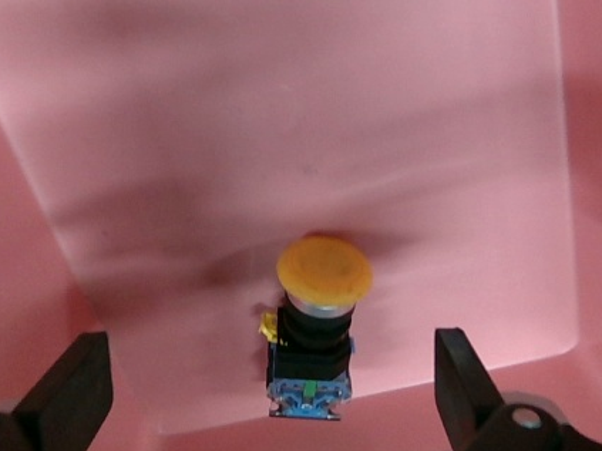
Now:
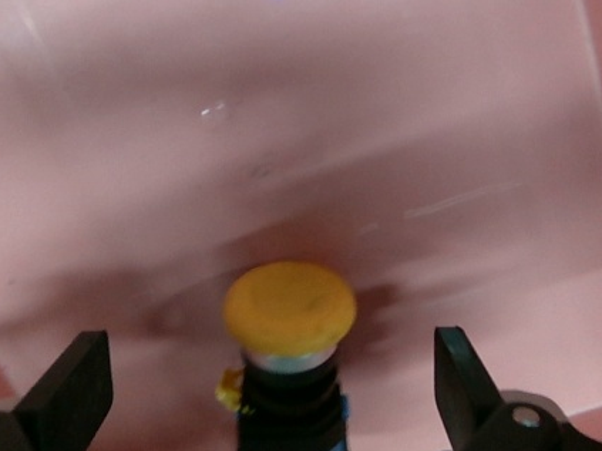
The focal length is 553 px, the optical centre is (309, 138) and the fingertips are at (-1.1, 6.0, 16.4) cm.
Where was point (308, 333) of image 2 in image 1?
[341, 291]
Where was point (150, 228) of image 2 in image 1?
[222, 202]
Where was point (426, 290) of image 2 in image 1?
[417, 260]
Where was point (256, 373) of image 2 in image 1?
[295, 313]
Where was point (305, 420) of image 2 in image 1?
[325, 352]
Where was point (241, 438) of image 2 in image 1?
[275, 360]
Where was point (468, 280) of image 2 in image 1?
[447, 252]
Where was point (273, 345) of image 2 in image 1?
[311, 296]
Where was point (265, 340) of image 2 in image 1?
[305, 292]
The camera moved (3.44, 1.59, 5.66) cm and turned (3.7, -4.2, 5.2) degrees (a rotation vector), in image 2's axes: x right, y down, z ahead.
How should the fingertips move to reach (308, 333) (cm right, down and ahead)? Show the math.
Match in image 1: (341, 291)
Lens distortion: small
With the camera's turn undone = (341, 291) rotated by (-3.7, 4.2, -5.2) degrees = (399, 326)
Disparity in x = 399 − 308 = 91 px
Pixels from centre = 399 − 309 = 90 px
Depth = (focal length × move right − pixels from centre × move ahead) / disparity = (553 × 3.44 − 90 × 5.66) / 91 = (1902.32 − 509.4) / 91 = 1392.92 / 91 = 15.3 cm
Right of the camera = (x − centre x) × depth / focal length = (308 − 309) × 15.3 / 553 = 0.0 cm
Down from the camera = (y − centre y) × depth / focal length = (333 − 138) × 15.3 / 553 = 5.4 cm
From the fingertips = (right, down, depth) − fingertips = (0.0, 5.4, 15.3) − (-1.1, 6.0, 16.4) = (1.1, -0.6, -1.1) cm
Between the fingers? yes
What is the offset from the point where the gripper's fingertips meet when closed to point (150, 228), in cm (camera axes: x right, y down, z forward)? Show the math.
Match in image 1: (222, 202)
Lens distortion: small
With the camera's turn undone = (222, 202) rotated by (-3.7, 4.2, -5.2) degrees = (270, 244)
Disparity in x = 270 − 150 = 120 px
Pixels from centre = 270 − 309 = -39 px
Depth = (focal length × move right − pixels from centre × move ahead) / disparity = (553 × 3.44 − (-39) × 5.66) / 120 = (1902.32 − (-220.74)) / 120 = 2123.06 / 120 = 17.7 cm
Right of the camera = (x − centre x) × depth / focal length = (150 − 309) × 17.7 / 553 = -5.1 cm
Down from the camera = (y − centre y) × depth / focal length = (228 − 138) × 17.7 / 553 = 2.9 cm
From the fingertips = (right, down, depth) − fingertips = (-5.1, 2.9, 17.7) − (-1.1, 6.0, 16.4) = (-4.0, -3.1, 1.3) cm
Between the fingers? no
